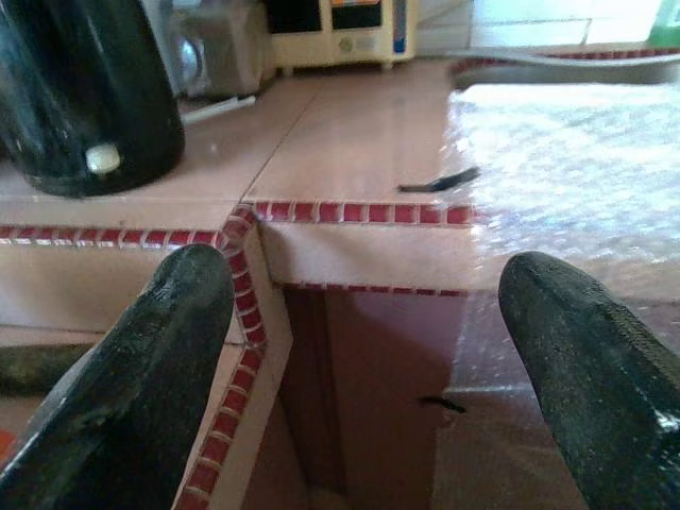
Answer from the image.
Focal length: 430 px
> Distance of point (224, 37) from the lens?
Approx. 52.7 centimetres.
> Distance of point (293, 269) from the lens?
Approx. 37.3 centimetres.
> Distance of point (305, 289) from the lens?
Approx. 42.7 centimetres.
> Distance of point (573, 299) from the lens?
Approx. 7.6 centimetres.
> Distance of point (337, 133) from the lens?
Approx. 46.8 centimetres.
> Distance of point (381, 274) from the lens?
Approx. 35.7 centimetres.
